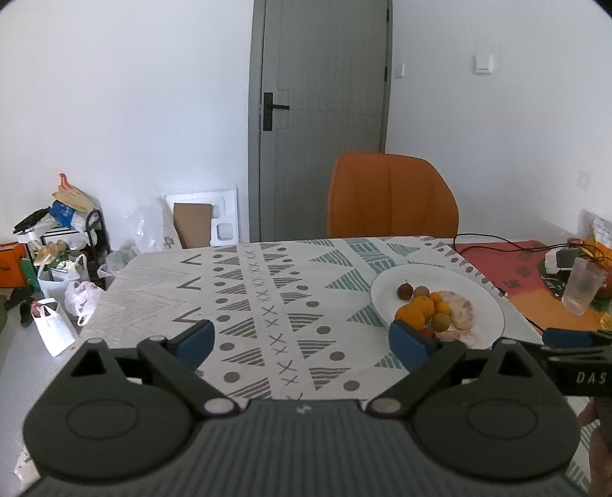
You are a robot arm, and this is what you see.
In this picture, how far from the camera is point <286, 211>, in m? 1.83 m.
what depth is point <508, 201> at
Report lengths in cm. It's about 88 cm away.
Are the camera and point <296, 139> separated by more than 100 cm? yes
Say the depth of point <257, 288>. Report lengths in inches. Approximately 17 in.
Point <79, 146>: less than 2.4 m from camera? yes
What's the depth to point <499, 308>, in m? That's 0.35 m.
